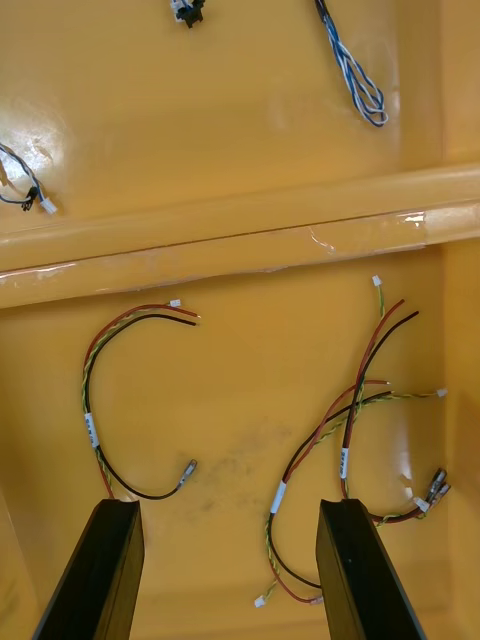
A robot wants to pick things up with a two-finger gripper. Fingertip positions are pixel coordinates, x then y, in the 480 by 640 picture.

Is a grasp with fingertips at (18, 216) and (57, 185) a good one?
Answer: Yes

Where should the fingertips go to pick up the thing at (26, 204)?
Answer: [[16, 223], [63, 184]]

